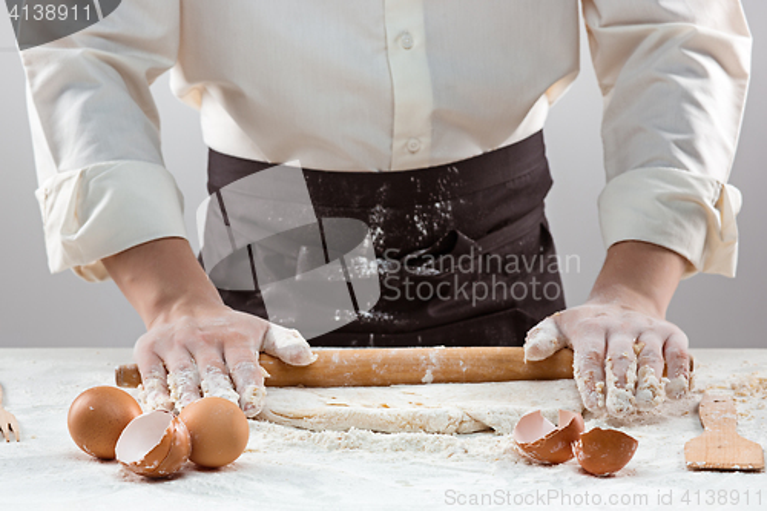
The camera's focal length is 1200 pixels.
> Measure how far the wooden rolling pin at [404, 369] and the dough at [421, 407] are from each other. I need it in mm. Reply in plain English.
About 61 millimeters apart.
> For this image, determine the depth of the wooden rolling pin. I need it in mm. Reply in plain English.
Around 948 millimeters.
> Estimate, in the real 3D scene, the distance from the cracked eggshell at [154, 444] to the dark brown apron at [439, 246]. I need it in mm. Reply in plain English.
~446 millimeters
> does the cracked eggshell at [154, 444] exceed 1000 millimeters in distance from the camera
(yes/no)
no
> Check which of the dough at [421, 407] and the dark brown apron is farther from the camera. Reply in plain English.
The dark brown apron is deeper.
